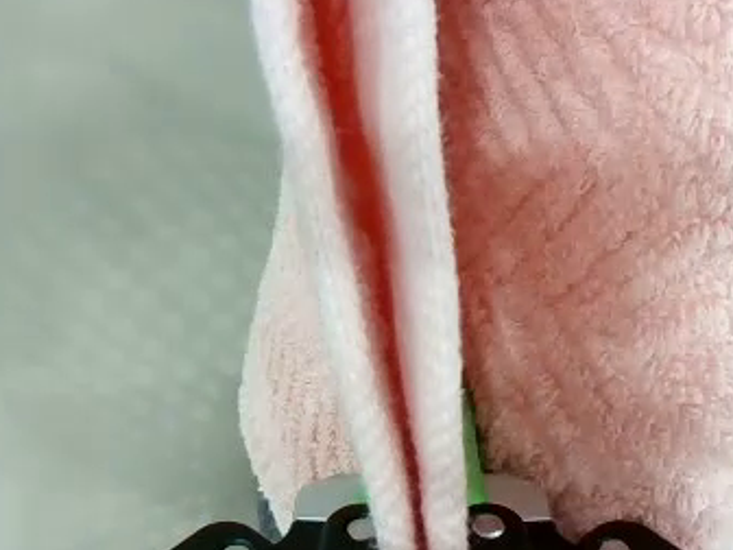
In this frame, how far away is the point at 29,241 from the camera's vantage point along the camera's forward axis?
471mm

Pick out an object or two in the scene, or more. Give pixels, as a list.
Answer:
- towel [563,125]

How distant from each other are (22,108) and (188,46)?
111mm

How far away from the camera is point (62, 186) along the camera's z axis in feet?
1.535

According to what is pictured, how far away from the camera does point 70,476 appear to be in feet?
1.708

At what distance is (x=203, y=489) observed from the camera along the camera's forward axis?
54.9cm

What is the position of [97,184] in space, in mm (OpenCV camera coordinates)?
(-169, -55, 474)

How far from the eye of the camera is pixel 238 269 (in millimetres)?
513

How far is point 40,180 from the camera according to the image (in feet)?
1.519

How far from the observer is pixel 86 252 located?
483mm

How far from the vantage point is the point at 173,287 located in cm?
50.5

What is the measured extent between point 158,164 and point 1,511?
0.277 metres

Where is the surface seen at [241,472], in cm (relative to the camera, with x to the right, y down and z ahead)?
(-9.0, 14.3, 55.3)
